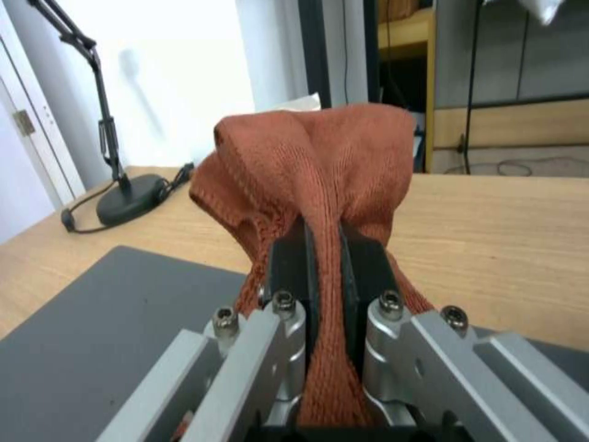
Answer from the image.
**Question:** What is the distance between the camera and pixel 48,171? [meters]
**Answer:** 0.893

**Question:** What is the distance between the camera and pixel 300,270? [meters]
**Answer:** 0.098

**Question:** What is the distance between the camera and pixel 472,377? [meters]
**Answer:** 0.061

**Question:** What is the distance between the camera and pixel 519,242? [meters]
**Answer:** 0.361

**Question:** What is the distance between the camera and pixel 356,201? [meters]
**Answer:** 0.132

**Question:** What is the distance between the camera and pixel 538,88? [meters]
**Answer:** 1.927

